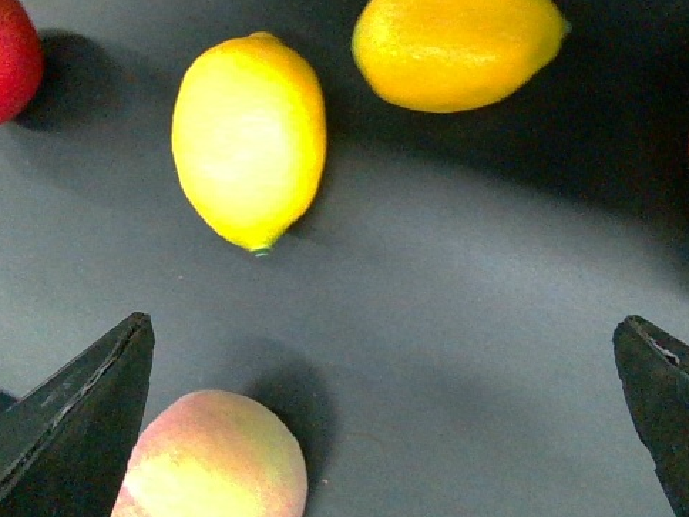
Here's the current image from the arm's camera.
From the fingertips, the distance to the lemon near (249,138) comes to 13.5 cm.
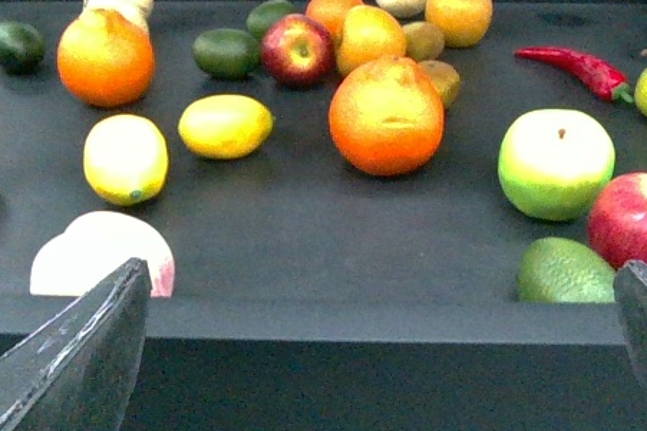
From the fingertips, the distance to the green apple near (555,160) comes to 34.4 cm.
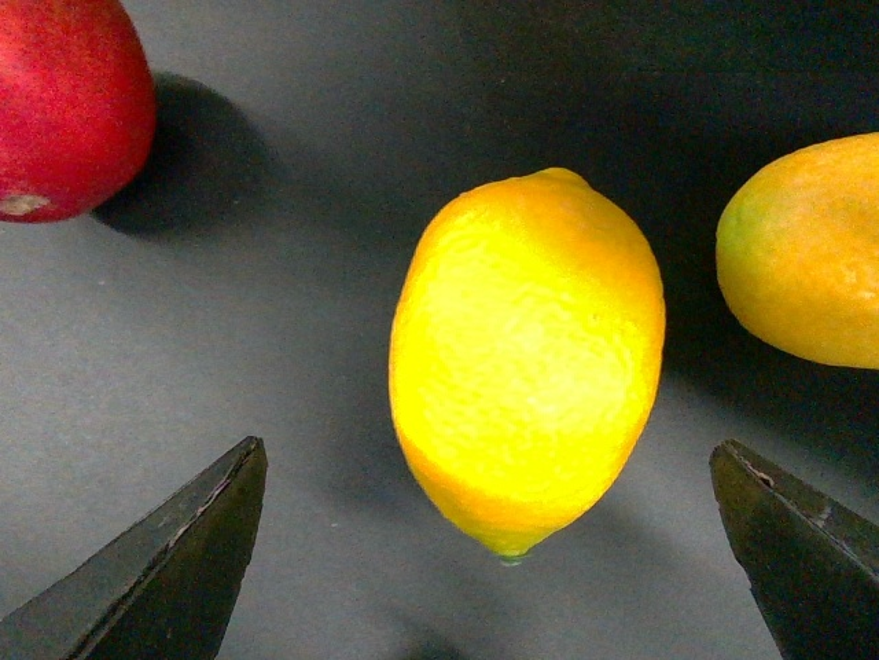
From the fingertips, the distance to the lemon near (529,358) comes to 2.1 cm.
